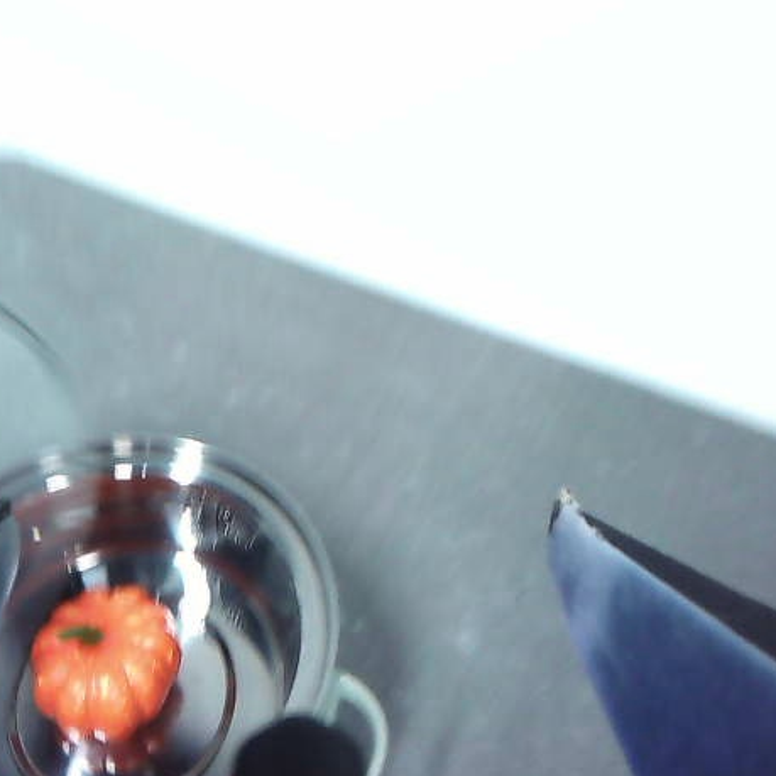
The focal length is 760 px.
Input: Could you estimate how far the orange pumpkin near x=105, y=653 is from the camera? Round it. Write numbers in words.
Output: Forty-one centimetres.
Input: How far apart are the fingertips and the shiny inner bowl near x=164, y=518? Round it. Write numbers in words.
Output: Thirty-six centimetres.
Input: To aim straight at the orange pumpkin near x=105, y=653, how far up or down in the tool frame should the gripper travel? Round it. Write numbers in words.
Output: Down twenty-one centimetres.
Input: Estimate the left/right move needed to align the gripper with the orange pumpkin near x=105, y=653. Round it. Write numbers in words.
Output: Left nine centimetres.
